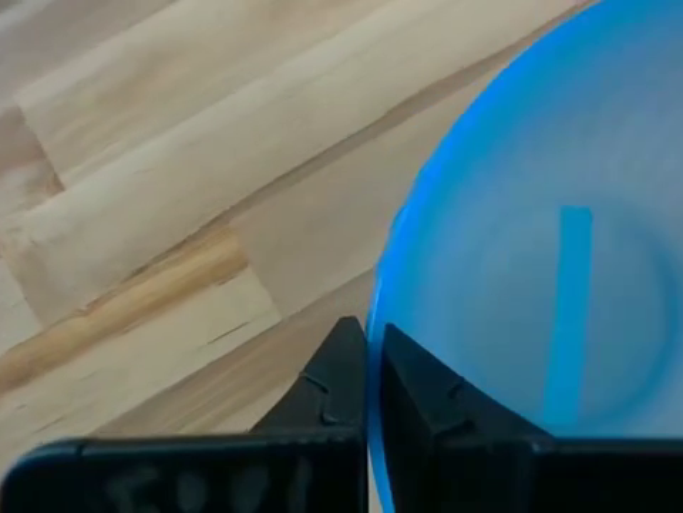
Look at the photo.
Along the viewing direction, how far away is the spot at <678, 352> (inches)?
5.9 inches
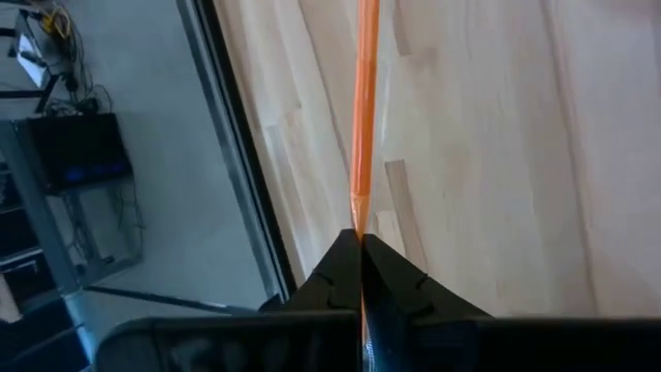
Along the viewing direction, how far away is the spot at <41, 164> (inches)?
79.0 inches
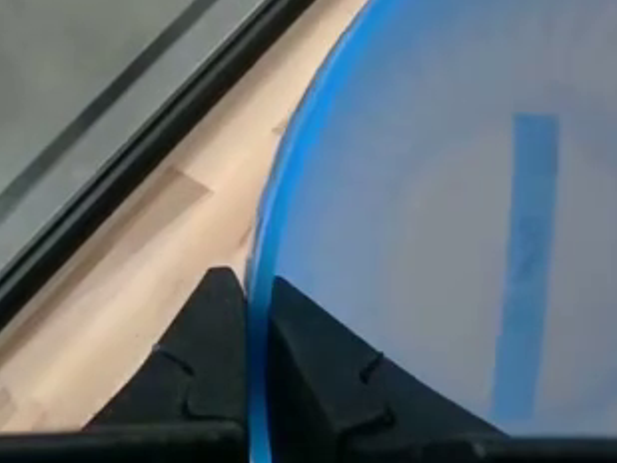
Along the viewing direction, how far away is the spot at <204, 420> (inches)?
2.4 inches
